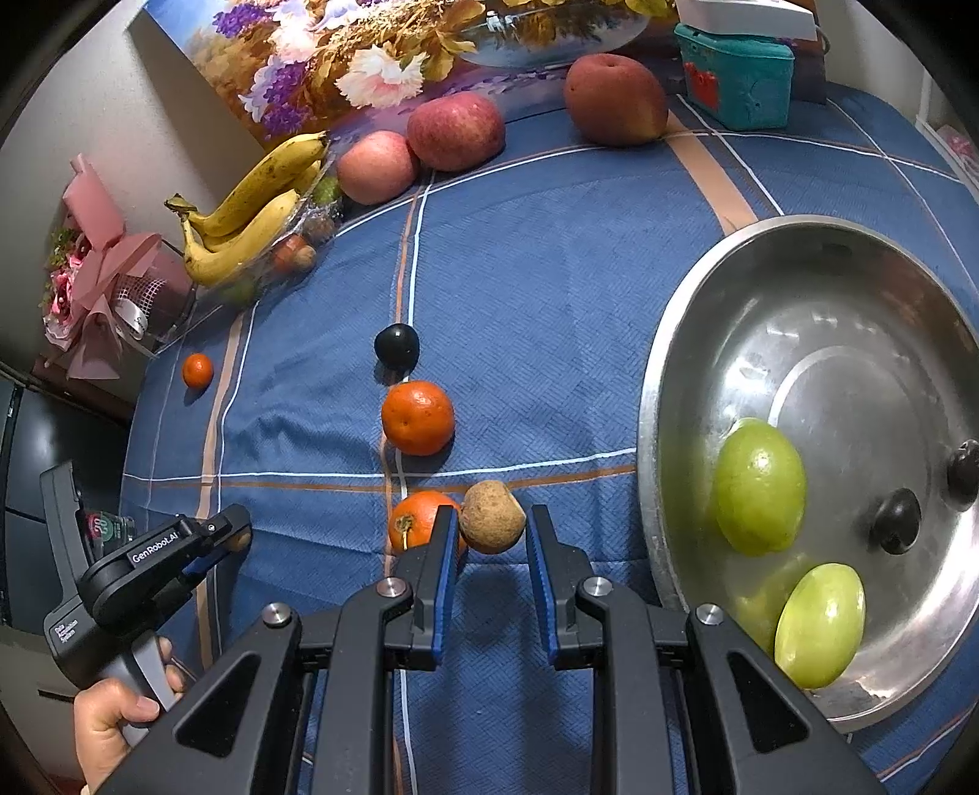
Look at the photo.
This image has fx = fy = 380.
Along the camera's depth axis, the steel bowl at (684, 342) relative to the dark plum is closer.
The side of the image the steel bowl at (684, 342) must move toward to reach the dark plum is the left.
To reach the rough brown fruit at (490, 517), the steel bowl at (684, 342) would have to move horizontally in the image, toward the left.
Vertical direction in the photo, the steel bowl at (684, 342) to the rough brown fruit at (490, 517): down.
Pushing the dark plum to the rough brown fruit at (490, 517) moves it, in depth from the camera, closer
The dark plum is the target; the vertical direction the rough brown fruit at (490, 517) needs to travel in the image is up.
